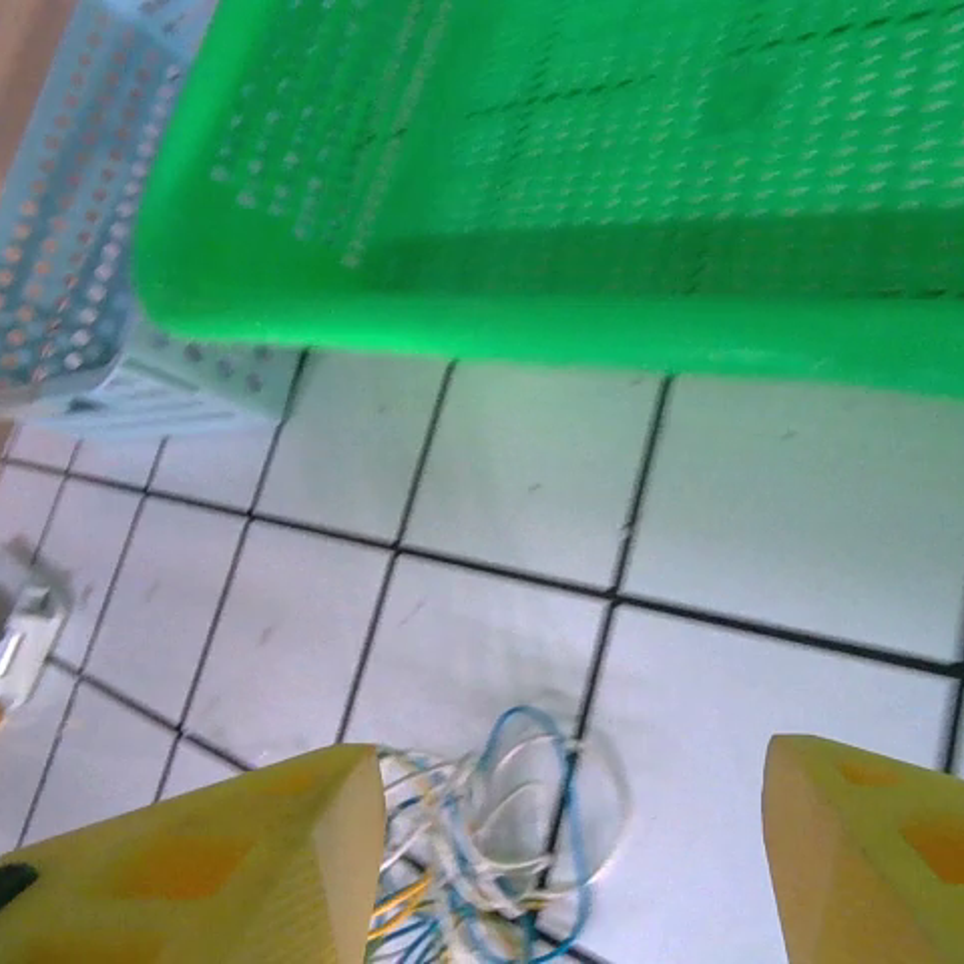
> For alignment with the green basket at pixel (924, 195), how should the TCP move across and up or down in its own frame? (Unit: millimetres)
Right by 104 mm / up by 47 mm
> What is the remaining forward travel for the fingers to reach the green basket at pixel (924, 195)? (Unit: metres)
Roughly 0.17 m
